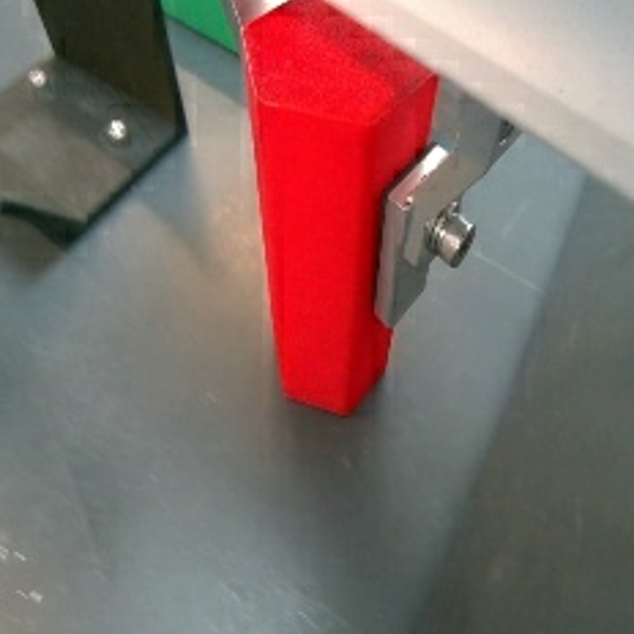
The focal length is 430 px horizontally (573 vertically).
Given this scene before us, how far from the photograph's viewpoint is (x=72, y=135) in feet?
0.813

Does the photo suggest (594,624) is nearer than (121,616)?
Yes

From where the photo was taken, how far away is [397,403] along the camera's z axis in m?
0.174

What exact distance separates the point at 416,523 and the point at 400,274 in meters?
0.071

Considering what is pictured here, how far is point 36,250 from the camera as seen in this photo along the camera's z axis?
0.707 feet

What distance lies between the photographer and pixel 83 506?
0.156m

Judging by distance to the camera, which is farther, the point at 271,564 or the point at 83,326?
the point at 83,326

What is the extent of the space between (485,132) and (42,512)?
0.174m

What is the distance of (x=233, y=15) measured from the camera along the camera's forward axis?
0.407 ft

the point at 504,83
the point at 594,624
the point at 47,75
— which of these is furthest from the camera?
the point at 47,75

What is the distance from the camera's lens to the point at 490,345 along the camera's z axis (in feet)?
0.610

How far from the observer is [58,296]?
0.202 metres

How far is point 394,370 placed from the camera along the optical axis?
18.1cm

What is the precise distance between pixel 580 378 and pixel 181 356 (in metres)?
0.155

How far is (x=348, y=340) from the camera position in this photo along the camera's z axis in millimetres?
146

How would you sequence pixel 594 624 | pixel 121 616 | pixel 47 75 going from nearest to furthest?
pixel 594 624 → pixel 121 616 → pixel 47 75

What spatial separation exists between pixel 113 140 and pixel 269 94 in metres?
0.179

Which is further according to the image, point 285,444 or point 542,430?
point 285,444

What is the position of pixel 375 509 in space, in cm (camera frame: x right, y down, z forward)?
(2.1, 5.3, 15.5)

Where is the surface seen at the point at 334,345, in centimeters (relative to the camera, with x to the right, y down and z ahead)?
(0.6, 0.8, 15.0)

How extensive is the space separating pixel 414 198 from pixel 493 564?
0.085 m

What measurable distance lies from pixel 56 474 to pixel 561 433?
0.598 ft

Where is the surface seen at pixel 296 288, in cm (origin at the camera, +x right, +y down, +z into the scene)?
(-0.7, -0.7, 13.7)
